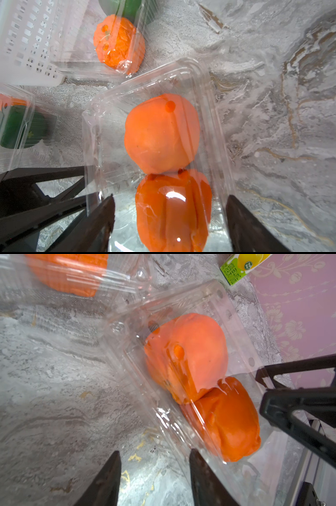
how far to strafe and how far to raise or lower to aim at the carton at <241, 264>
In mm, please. Right by 164 mm / up by 137 mm
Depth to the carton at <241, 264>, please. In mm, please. 278 mm
